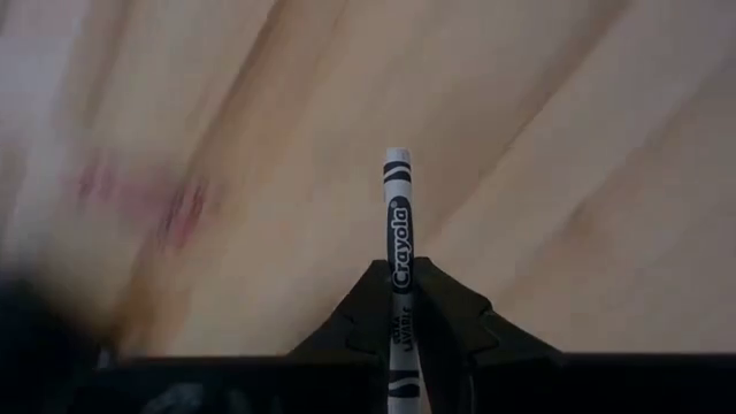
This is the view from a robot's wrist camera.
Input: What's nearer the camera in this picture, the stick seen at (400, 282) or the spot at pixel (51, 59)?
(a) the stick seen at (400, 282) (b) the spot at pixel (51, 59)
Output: a
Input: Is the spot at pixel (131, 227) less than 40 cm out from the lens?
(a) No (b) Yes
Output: b
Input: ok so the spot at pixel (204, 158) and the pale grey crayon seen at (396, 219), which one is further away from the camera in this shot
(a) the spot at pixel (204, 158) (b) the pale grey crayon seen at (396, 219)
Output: a
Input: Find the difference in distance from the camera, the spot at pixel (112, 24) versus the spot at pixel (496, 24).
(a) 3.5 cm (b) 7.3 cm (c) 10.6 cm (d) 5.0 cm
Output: a
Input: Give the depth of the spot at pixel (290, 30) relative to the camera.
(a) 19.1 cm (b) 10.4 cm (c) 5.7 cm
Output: a
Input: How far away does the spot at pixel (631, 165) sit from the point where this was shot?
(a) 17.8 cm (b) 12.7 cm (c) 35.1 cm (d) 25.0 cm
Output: a
